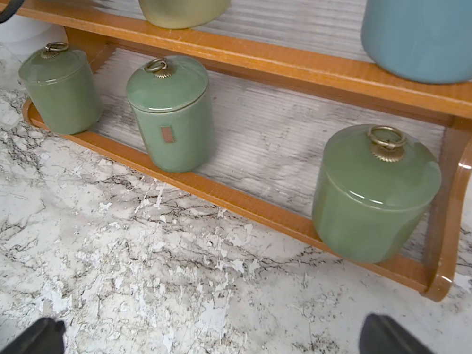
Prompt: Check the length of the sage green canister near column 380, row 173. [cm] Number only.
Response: 9.8

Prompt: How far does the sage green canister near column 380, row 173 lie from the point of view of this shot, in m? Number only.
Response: 0.211

